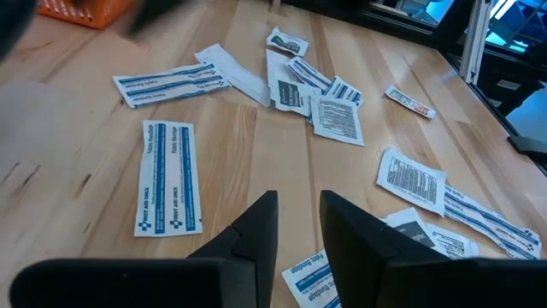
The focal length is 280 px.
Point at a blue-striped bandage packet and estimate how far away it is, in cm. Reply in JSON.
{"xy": [304, 71], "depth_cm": 29.8}
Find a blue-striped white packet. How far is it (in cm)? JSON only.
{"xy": [167, 217], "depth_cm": 15.4}
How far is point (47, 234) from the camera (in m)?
0.133
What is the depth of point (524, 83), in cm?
52.8
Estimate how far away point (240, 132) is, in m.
0.217
